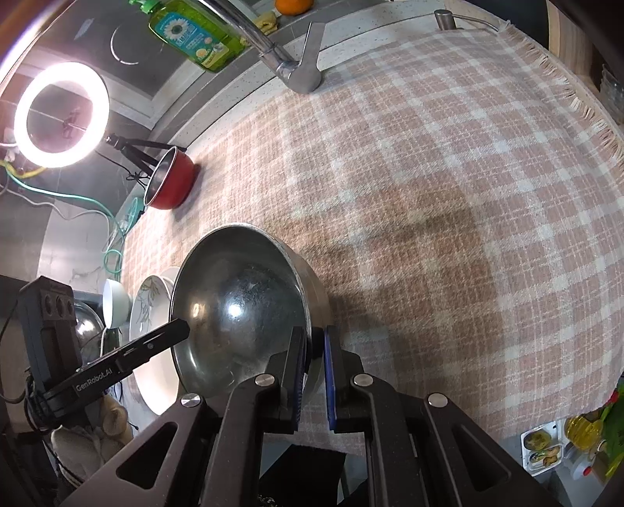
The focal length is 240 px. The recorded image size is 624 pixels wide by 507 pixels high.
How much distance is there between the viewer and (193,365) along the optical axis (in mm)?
177

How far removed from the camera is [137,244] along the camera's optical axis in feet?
1.483

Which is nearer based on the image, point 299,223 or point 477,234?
point 477,234

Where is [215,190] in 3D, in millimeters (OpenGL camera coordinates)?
(-134, 109, -298)

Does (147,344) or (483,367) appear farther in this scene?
(147,344)

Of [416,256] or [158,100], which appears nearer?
[416,256]

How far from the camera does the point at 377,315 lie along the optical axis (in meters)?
0.172

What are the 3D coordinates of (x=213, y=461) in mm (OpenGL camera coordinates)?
(-24, -46, -40)

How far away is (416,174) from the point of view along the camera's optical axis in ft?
0.563

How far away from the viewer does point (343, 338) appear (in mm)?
182

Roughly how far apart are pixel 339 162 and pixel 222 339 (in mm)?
190

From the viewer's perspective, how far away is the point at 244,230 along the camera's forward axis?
0.159 meters

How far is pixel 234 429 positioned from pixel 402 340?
137 mm

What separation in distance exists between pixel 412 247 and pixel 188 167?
1.134 ft

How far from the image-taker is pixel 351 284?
0.186m

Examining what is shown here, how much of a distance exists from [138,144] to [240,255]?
48.8 centimetres

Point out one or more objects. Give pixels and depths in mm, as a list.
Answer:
- worktop (218, 105): 399 mm

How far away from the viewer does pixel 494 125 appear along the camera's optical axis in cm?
13.7
